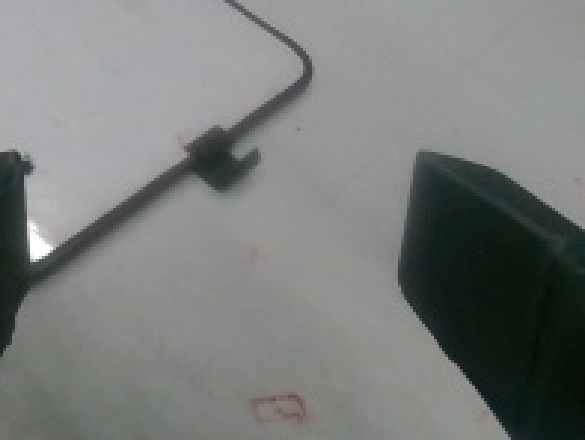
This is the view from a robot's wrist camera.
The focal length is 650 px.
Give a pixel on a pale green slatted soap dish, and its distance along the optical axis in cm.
No pale green slatted soap dish in this image

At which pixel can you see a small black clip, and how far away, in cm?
(221, 159), 20cm

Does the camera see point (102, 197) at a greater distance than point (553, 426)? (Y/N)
Y

